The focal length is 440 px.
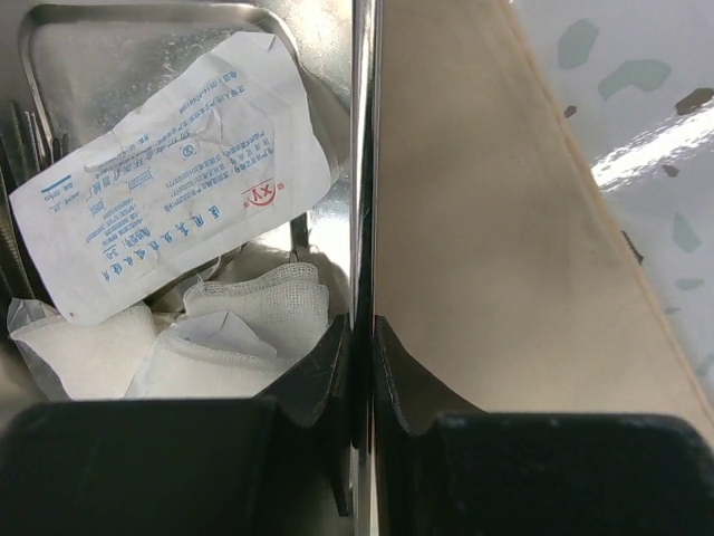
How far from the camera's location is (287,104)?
12.2 centimetres

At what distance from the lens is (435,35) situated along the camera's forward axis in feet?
0.469

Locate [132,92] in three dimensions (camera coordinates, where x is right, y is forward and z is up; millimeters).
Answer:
(-73, 135, 57)

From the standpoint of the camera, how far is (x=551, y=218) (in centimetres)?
15.6

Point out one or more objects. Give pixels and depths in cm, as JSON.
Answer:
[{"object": "printed gauze packet", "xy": [180, 166], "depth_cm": 12.9}]

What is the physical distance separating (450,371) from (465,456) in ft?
0.551

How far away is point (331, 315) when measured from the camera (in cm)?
15.0

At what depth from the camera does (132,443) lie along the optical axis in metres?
0.032

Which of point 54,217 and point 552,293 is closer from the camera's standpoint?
point 54,217

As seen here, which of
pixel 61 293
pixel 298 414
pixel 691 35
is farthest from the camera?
pixel 61 293

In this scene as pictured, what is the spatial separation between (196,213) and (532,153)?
0.112 meters

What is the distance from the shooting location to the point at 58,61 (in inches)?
5.54

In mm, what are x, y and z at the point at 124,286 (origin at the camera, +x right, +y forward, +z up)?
(-81, 146, -4)

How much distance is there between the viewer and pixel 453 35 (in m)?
0.142

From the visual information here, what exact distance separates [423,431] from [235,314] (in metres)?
0.123

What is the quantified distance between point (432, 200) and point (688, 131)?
0.272ft

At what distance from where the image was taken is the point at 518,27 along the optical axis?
0.446ft

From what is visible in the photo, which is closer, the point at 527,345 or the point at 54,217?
the point at 54,217
